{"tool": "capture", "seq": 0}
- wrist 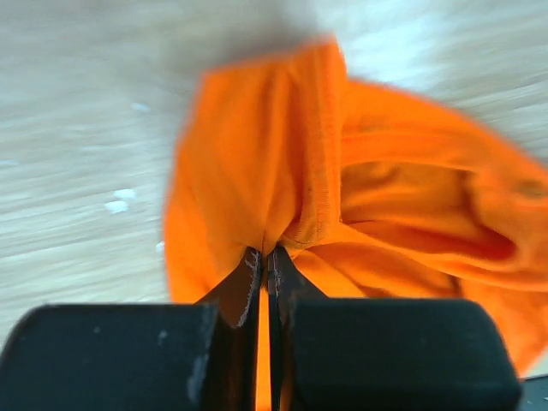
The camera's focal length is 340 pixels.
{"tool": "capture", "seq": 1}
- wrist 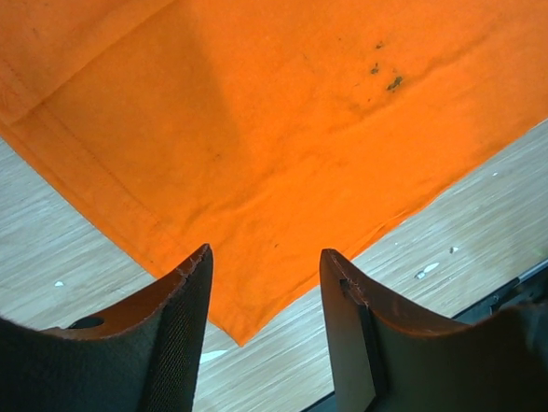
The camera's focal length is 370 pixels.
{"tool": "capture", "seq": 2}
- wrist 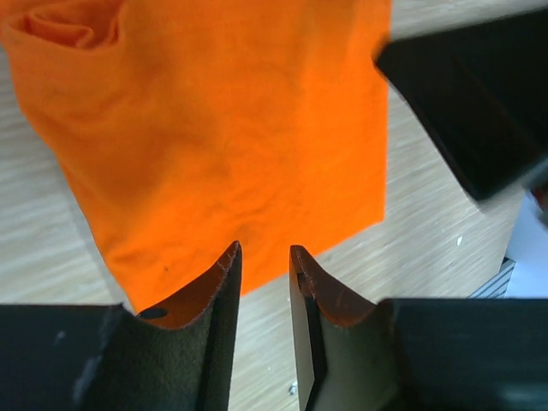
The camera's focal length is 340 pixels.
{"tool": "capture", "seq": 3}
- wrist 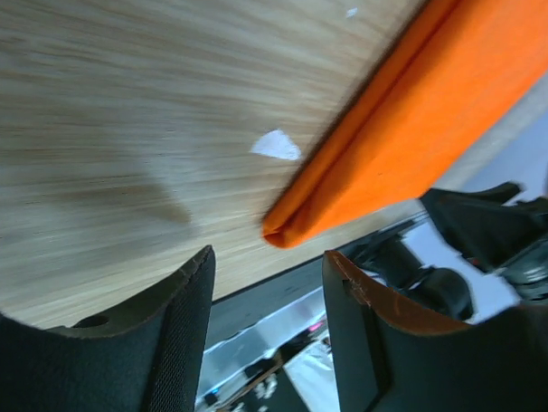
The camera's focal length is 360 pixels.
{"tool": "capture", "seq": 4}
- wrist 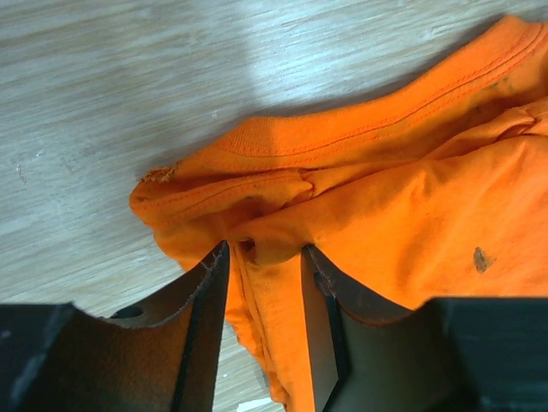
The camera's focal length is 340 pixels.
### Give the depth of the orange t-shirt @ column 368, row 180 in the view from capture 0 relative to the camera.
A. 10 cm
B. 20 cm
B. 20 cm

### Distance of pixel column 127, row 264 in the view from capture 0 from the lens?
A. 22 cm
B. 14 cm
A. 22 cm

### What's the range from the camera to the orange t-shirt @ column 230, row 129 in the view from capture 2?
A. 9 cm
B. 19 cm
B. 19 cm

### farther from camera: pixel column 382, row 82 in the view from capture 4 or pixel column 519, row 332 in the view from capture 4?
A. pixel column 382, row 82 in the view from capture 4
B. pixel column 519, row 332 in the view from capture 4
A. pixel column 382, row 82 in the view from capture 4

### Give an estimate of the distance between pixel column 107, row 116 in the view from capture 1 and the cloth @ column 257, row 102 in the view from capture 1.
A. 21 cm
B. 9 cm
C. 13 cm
B. 9 cm

